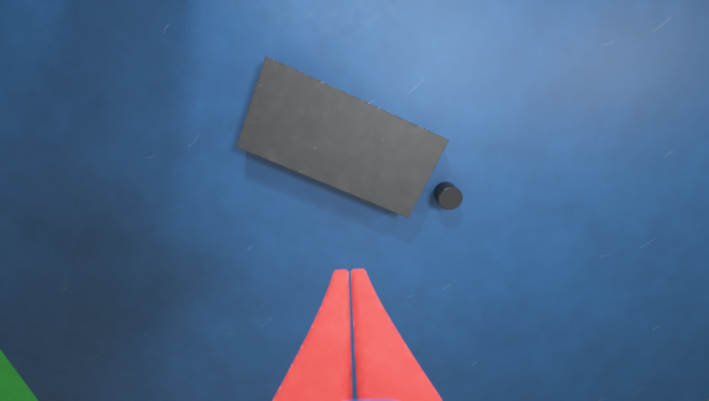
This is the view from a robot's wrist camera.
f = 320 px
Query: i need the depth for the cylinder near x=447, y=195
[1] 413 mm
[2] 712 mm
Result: 1
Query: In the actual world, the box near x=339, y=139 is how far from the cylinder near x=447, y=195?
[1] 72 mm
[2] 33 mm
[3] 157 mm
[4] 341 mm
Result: 3
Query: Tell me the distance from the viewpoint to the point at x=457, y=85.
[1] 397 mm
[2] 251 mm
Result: 1
